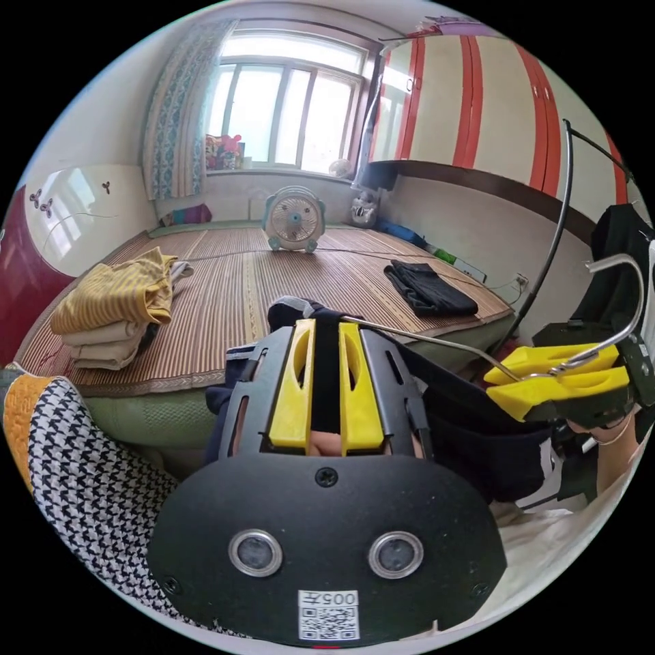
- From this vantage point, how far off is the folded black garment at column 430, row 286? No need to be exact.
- approximately 88 cm
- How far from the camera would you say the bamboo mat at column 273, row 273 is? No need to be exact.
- approximately 83 cm
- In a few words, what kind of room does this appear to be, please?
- A bedroom
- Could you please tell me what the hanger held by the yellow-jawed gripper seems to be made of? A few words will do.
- Metal wire
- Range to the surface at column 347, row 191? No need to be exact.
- approximately 212 cm
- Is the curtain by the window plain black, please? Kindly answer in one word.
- No
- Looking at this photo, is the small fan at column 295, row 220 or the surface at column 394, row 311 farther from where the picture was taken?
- the small fan at column 295, row 220
